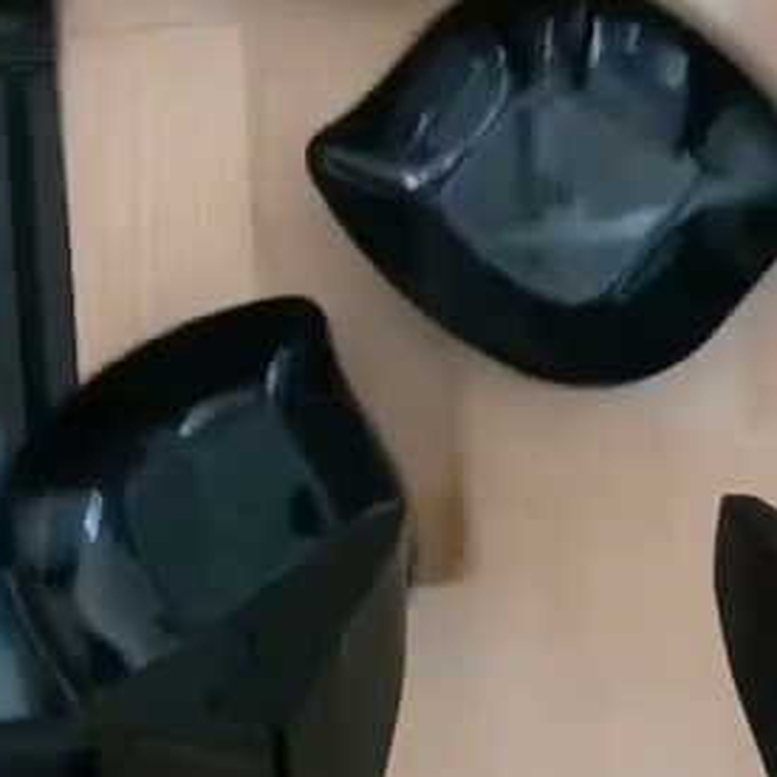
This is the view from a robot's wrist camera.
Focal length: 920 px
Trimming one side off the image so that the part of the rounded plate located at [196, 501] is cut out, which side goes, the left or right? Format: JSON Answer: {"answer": "left"}
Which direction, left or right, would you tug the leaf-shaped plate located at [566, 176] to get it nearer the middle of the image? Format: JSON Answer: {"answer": "left"}
